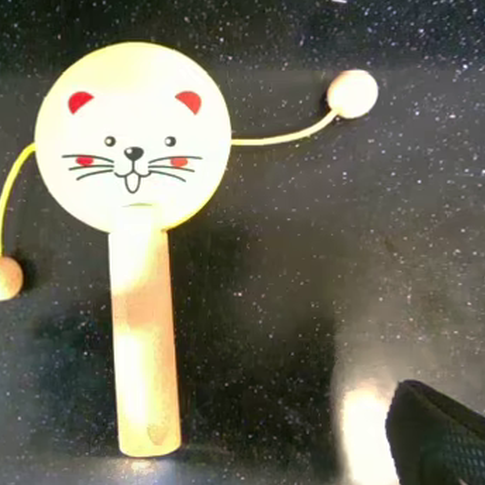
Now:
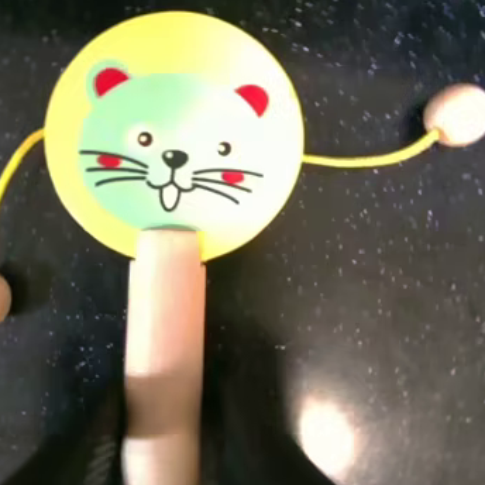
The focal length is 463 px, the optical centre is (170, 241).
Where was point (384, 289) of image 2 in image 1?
[315, 238]
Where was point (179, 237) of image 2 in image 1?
[142, 211]
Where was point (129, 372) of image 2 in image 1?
[115, 319]
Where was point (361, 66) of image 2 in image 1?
[276, 65]
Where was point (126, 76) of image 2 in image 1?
[91, 96]
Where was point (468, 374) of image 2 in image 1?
[394, 299]
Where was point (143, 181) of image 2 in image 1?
[111, 172]
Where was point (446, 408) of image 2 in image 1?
[379, 329]
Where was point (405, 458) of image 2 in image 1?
[350, 374]
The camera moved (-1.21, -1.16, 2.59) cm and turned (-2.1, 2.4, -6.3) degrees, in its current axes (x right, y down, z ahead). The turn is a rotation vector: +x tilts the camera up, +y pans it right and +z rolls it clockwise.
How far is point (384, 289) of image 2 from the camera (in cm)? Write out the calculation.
In image 1: (315, 238)
Lens distortion: small
Corrected for the turn = (315, 238) rotated by (2.1, -2.4, 6.3) degrees = (294, 236)
Disparity in x = 294 - 384 = -90 px
Pixels from centre = 294 - 170 = 124 px
Depth = (focal length * move right - pixels from centre * move ahead) / disparity = (463 * (-1.21) - 124 * 2.59) / (-90) = (-560.23 - 321.16) / (-90) = -881.39 / (-90) = 9.8 cm
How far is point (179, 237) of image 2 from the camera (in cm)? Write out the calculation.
In image 1: (142, 211)
Lens distortion: small
Corrected for the turn = (142, 211) rotated by (2.1, -2.4, 6.3) degrees = (127, 190)
Disparity in x = 127 - 179 = -52 px
Pixels from centre = 127 - 170 = -43 px
Depth = (focal length * move right - pixels from centre * move ahead) / disparity = (463 * (-1.21) - (-43) * 2.59) / (-52) = (-560.23 - (-111.37)) / (-52) = -448.86 / (-52) = 8.6 cm
